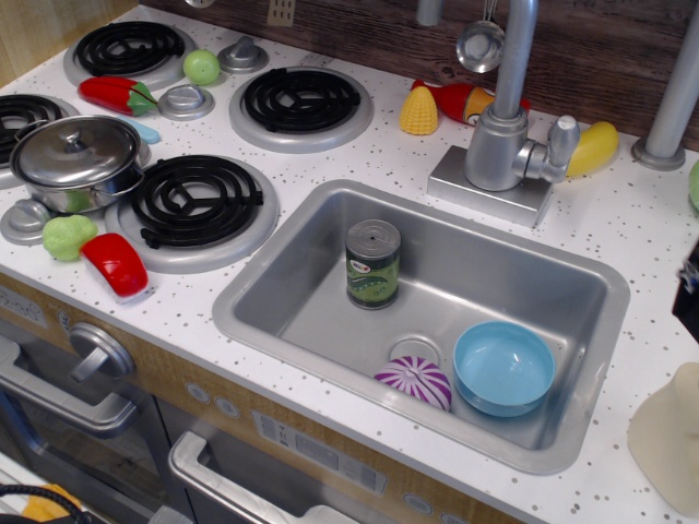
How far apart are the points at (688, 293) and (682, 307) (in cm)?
0.9
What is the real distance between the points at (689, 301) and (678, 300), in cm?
0.5
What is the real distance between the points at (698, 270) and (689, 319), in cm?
4.5
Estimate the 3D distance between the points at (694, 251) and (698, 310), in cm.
3.1
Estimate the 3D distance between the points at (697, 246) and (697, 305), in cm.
3.2
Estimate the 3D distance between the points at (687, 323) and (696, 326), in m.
0.005
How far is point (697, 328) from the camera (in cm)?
28.0
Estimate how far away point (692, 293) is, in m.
0.251
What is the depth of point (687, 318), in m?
0.285
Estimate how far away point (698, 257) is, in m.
0.252
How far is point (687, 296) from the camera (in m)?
0.280
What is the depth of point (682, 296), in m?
0.279
